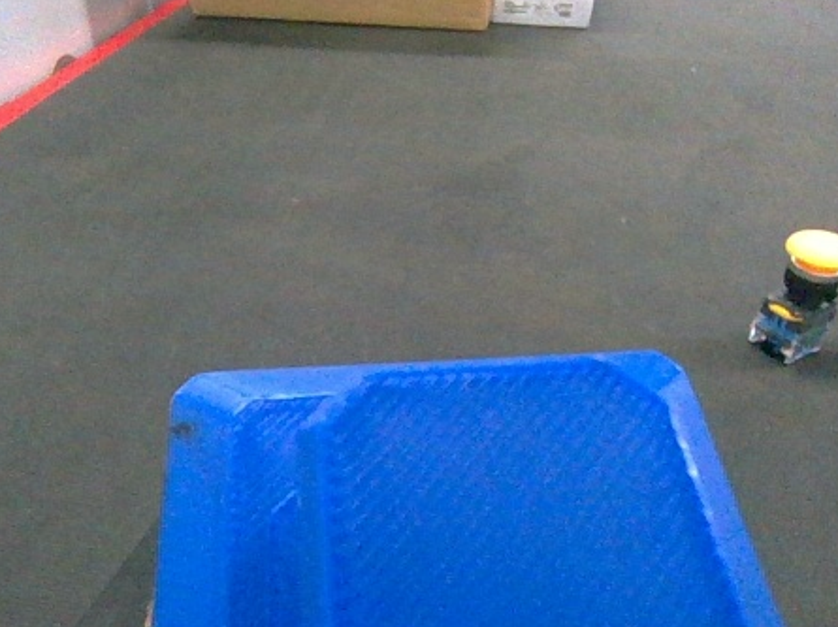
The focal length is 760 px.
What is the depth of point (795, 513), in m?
0.393
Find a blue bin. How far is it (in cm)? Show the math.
Location: (484, 558)
Opposite edges: (161, 558), (754, 558)
Size in the image = 754 - 161 = 593 px
True size ≈ 4.9 cm
Depth = focal length · true size / size in the image = 760 · 4.9 / 593 = 6.3 cm
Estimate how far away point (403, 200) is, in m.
0.688
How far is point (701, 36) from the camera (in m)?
1.074
